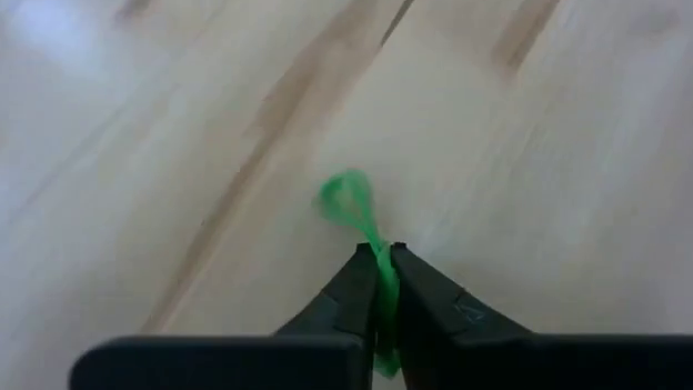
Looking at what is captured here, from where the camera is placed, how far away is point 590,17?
0.124m

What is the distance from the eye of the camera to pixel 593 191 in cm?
11.4

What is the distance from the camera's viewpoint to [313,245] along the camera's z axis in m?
0.114

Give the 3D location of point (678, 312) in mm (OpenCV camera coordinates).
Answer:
(101, 36, 108)

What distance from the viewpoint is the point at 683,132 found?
117 millimetres

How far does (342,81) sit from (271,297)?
2.93 inches

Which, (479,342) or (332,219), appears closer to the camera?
(479,342)

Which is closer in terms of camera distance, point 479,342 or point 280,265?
point 479,342

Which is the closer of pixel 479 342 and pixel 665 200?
pixel 479 342

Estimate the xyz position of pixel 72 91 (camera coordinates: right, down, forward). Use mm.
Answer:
(-95, -36, 124)

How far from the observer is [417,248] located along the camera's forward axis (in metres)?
0.113

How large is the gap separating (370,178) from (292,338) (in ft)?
0.277

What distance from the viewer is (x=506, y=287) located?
0.110m

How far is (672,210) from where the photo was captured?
0.370ft

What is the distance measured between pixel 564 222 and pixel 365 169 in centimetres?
6.6

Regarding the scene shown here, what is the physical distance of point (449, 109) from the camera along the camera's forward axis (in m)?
0.120

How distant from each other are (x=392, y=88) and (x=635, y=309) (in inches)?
4.05

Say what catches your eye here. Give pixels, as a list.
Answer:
- green band (349, 202)
